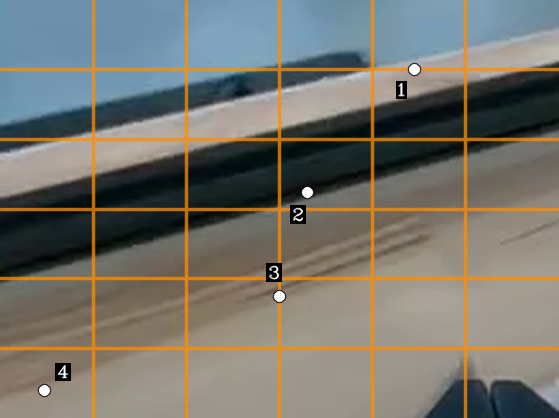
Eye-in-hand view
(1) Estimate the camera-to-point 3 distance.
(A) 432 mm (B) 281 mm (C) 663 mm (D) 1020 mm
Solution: B
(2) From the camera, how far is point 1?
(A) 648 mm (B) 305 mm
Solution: B
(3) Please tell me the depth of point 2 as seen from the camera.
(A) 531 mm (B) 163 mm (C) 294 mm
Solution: C
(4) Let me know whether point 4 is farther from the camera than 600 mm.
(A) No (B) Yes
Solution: A
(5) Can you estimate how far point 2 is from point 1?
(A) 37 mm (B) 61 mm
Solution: B
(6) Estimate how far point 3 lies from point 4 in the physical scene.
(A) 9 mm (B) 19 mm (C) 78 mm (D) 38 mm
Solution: C
